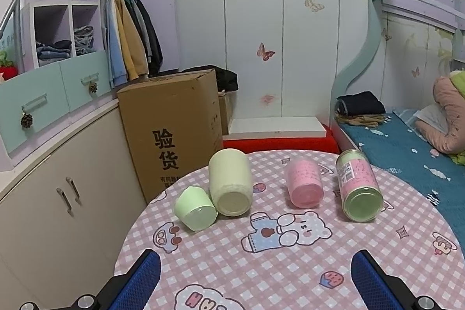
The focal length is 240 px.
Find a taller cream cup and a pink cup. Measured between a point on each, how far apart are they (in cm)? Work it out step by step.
Taller cream cup: at (230, 184), depth ~ 36.0 cm
Pink cup: at (304, 184), depth ~ 37.6 cm
Difference across the image ~ 11.5 cm
Depth difference = 37.6 - 36.0 = 1.6 cm
Total distance = sqrt(difference across the image**2 + depth difference**2) = sqrt(11.5**2 + 1.6**2) = 11.6 cm
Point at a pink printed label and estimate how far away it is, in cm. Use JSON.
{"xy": [356, 173], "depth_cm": 36.8}
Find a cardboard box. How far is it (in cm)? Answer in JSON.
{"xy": [170, 115], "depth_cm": 101.7}
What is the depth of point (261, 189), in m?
0.457
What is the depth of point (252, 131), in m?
1.517
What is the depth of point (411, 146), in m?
1.240
